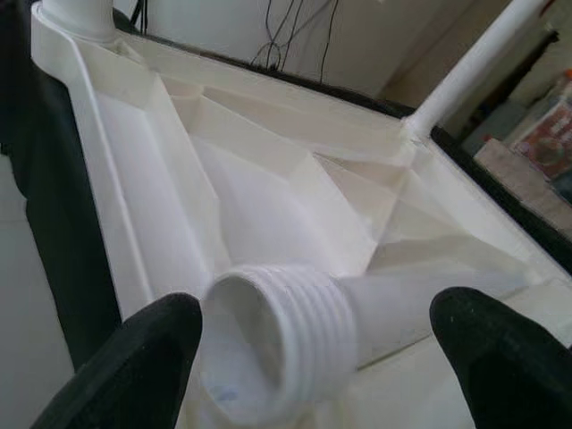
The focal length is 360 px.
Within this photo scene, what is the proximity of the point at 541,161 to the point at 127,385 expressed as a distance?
1.10 m

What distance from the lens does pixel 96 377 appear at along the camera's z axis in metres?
0.06

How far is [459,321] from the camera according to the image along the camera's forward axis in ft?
0.29

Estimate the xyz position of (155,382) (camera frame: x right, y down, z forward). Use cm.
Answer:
(-2.7, 3.5, 7.4)

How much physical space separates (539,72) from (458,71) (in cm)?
67.9

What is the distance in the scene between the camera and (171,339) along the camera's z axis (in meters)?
0.08

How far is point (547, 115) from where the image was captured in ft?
3.01

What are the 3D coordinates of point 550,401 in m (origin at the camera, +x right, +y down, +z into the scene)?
(0.046, 0.033, 0.062)

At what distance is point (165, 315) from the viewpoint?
3.20 inches

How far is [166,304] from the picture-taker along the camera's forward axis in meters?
0.09

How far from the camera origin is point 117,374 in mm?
64

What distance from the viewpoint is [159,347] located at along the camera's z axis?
0.08 m

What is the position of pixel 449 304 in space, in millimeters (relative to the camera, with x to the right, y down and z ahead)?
(42, 23, 92)

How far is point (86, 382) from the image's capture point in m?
0.06
